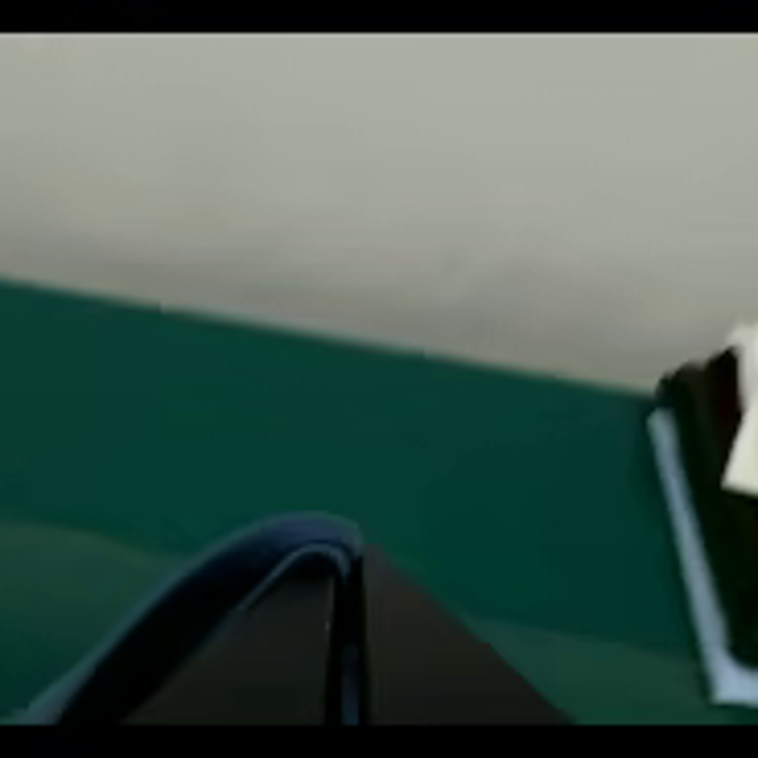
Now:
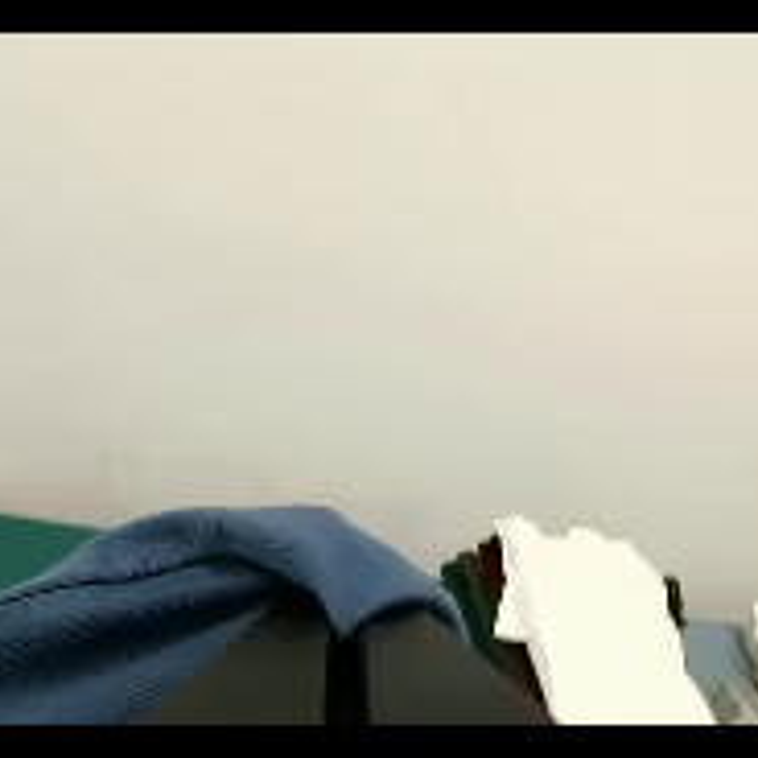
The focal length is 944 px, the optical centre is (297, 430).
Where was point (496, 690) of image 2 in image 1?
on the gripper
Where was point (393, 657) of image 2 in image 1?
on the gripper
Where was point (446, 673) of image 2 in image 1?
on the gripper
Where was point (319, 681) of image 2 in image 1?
on the gripper
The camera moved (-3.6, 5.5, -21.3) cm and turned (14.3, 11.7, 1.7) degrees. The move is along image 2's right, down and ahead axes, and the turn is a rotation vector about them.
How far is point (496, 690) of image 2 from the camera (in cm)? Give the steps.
In image 1: it moves with the camera, so can't triangulate
Estimated depth: about 11.2 cm
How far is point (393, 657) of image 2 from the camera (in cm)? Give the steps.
In image 1: it moves with the camera, so can't triangulate
Estimated depth: about 12.3 cm
